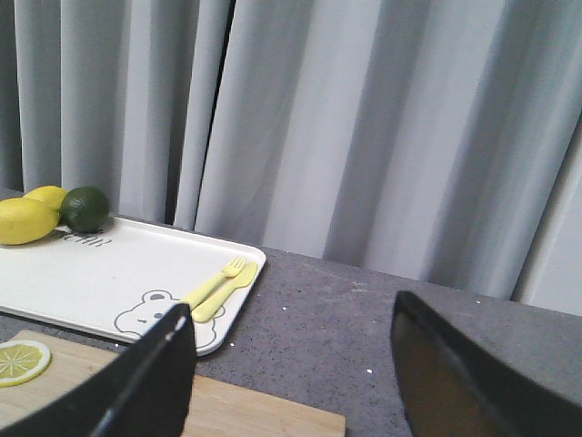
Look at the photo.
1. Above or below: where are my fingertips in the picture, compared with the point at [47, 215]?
Below
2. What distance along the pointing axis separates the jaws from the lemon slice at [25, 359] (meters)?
0.231 meters
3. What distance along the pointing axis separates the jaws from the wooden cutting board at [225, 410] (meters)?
0.205 meters
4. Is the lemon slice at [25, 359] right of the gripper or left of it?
Left
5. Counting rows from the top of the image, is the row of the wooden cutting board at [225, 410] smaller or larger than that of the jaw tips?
Larger
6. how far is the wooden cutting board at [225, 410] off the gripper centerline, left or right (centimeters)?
Left: 5.9 centimeters
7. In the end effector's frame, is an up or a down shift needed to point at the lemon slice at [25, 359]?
Down
